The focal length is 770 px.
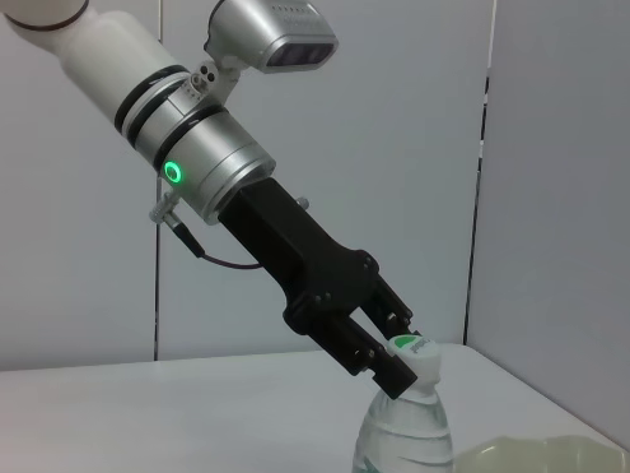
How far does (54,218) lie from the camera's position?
853 mm

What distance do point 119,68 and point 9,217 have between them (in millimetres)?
443

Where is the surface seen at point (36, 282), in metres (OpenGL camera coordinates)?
(-0.306, -0.050, -0.862)

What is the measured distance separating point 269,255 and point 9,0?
0.20 meters

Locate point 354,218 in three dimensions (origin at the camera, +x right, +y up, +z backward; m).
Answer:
(0.049, 0.022, -0.953)

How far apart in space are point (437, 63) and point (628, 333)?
393 millimetres

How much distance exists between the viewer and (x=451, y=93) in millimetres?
950

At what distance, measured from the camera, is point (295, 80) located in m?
0.89

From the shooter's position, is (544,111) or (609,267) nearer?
(609,267)

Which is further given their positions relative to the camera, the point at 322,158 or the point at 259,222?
the point at 322,158

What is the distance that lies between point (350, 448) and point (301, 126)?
0.38 meters

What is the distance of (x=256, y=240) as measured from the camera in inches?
17.85

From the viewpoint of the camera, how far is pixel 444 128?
3.144 ft

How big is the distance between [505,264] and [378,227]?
0.530 ft

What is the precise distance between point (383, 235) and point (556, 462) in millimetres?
412

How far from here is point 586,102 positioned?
2.580 ft

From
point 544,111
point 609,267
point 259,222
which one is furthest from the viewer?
point 544,111

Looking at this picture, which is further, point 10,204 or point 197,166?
point 10,204

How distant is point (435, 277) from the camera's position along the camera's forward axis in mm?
1003

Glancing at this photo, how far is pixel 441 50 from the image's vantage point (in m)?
0.93

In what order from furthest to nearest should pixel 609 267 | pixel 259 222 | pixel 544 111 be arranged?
1. pixel 544 111
2. pixel 609 267
3. pixel 259 222

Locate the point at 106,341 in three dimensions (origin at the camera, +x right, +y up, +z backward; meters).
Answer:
(-0.240, -0.120, -0.899)

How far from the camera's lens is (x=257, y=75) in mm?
880
